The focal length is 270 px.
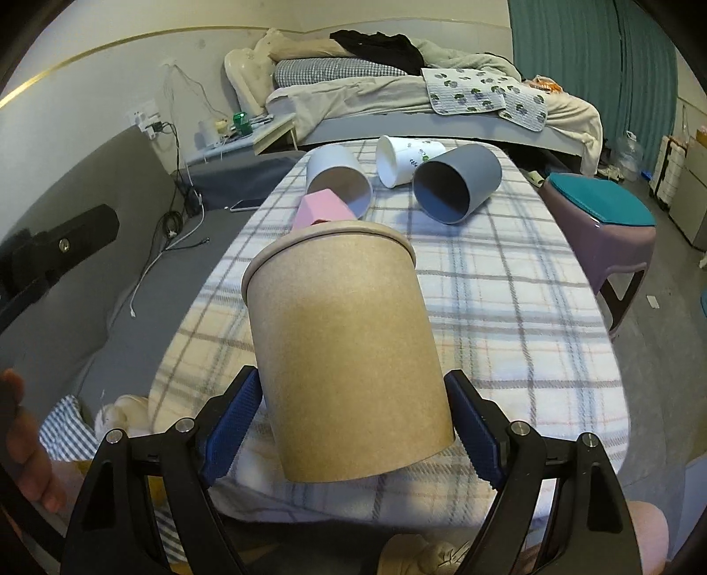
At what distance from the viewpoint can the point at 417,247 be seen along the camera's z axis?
25.4 cm

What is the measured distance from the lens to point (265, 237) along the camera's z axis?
307 mm

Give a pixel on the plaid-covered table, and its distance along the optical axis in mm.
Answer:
(508, 318), 186 mm

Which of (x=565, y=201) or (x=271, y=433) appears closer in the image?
(x=271, y=433)

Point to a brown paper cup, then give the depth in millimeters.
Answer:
(349, 345), 87 millimeters

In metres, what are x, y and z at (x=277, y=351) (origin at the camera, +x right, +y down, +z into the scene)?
(-0.027, 0.019, 0.094)

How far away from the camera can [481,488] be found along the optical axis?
11.4 cm

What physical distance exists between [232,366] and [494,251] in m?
0.26

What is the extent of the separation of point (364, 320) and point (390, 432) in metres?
0.04

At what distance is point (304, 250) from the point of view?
10.0cm

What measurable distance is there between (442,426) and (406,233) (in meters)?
0.22

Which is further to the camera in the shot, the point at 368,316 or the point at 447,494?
the point at 447,494

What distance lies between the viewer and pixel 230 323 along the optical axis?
22.5cm

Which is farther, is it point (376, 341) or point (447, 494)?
point (447, 494)

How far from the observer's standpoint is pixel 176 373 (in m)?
0.20

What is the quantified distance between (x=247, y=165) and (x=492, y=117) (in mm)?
1212

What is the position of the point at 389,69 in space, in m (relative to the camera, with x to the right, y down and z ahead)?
(0.203, -1.256, 1.105)

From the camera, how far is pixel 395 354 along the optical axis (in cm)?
8.8

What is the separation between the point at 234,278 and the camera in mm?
264
